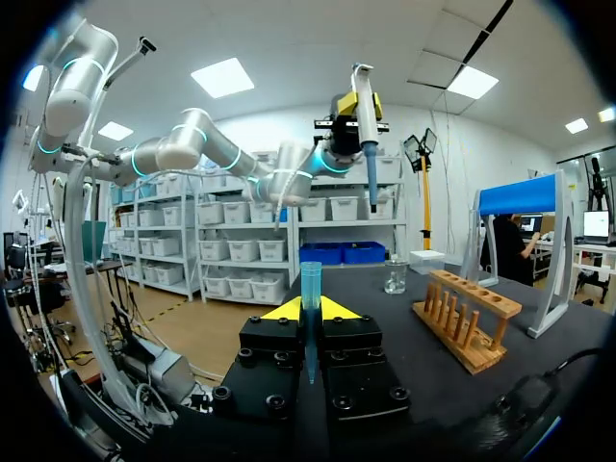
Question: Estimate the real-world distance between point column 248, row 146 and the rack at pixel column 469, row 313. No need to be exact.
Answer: 2.9 m.

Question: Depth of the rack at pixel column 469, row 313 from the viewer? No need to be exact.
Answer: 0.3 m.

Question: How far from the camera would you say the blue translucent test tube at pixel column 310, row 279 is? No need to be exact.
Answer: 0.1 m.

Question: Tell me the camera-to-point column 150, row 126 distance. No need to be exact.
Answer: 2.4 m.

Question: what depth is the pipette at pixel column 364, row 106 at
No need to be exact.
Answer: 0.2 m.

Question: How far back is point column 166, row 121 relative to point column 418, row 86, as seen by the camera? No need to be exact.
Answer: 0.5 m.

